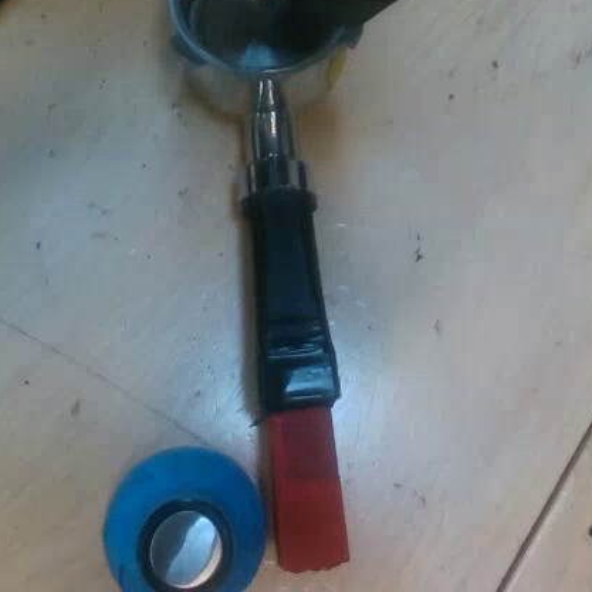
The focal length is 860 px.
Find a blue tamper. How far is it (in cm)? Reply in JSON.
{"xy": [185, 528], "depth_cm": 21.0}
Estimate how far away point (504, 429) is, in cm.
29.5
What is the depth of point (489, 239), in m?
0.309
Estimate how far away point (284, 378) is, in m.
0.265
